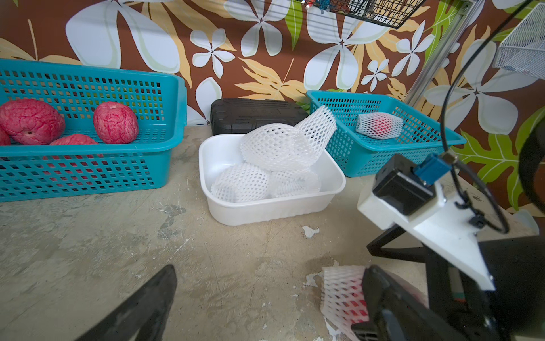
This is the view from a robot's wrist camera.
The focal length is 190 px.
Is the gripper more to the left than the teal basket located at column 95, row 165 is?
nope
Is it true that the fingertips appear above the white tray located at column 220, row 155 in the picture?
nope
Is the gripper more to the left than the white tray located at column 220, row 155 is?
nope
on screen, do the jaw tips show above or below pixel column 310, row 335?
above
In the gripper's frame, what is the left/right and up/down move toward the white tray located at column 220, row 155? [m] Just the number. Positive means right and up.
[-0.098, -0.059]
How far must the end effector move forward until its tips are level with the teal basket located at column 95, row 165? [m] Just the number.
0.160
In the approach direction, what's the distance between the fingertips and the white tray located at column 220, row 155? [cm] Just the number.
27.9
